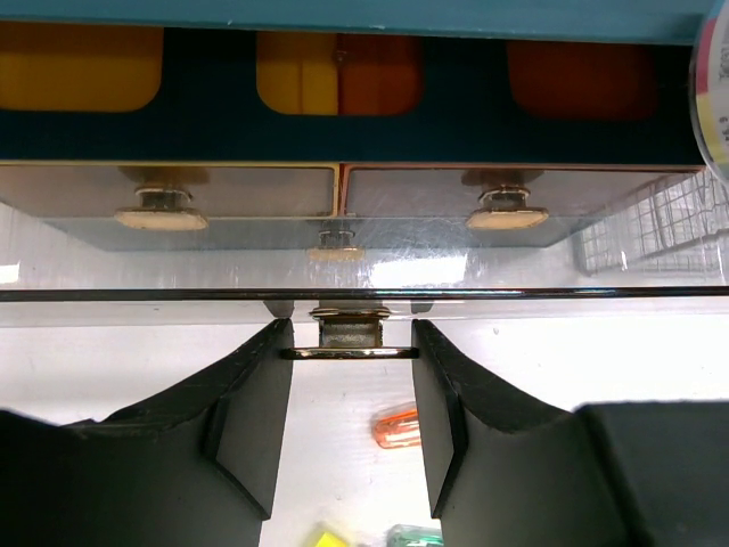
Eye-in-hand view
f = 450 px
### What is the depth value of pixel x=408, y=156?
0.184m

### How far is pixel x=652, y=187 away from pixel x=408, y=156?
0.133m

### Work out whether pixel x=557, y=50 or pixel x=573, y=228 is the more distant one.
pixel x=573, y=228

### Pixel x=181, y=396 is how far from pixel x=314, y=402?
0.240m

